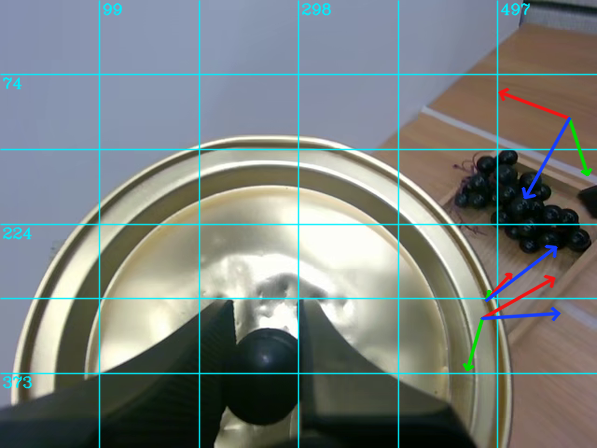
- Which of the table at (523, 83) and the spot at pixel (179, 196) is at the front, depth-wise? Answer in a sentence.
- Of the table at (523, 83) and the spot at pixel (179, 196), the one in front from the camera's view is the spot at pixel (179, 196).
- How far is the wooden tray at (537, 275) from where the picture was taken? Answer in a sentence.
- The camera sees the wooden tray at (537, 275) at a depth of 38 centimetres.
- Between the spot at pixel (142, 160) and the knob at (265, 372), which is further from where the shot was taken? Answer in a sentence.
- Of the knob at (265, 372) and the spot at pixel (142, 160), the one sitting further away is the spot at pixel (142, 160).
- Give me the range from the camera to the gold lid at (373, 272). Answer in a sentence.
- The distance between the lens and the gold lid at (373, 272) is 15 centimetres.
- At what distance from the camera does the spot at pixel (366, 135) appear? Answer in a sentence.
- The depth of the spot at pixel (366, 135) is 53 centimetres.
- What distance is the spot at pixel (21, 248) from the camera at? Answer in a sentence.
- In camera coordinates, the spot at pixel (21, 248) has a depth of 31 centimetres.
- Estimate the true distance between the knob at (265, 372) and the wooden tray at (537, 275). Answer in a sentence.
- The knob at (265, 372) and the wooden tray at (537, 275) are 37 centimetres apart.
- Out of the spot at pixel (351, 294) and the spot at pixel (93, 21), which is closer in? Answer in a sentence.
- Of the spot at pixel (351, 294) and the spot at pixel (93, 21), the one in front from the camera's view is the spot at pixel (351, 294).
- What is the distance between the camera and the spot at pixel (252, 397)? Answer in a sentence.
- Judging by eye, the spot at pixel (252, 397) is 11 centimetres from the camera.
